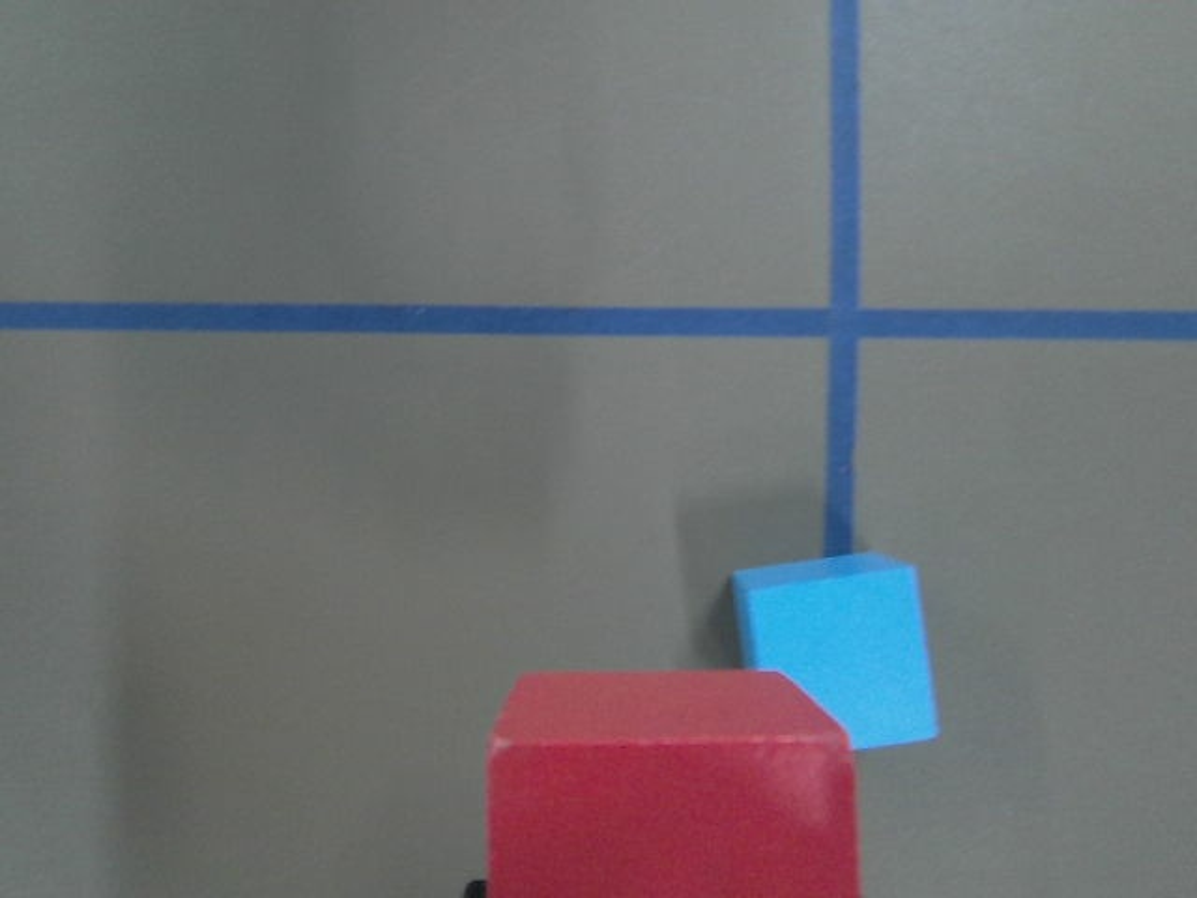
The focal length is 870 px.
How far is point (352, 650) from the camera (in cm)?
30.8
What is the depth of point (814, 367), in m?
0.30
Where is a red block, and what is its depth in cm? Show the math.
Position in the image: (687, 784)
Endpoints: (489, 783), (853, 783)
Size in pixels = 853 - 489 = 364 px
Real size: about 5.1 cm
Distance from the camera = focal length * real size / size in pixels = 870 * 5.1 / 364 = 12.2 cm
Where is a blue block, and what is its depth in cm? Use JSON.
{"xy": [829, 622], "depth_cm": 25.8}
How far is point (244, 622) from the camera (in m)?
0.31
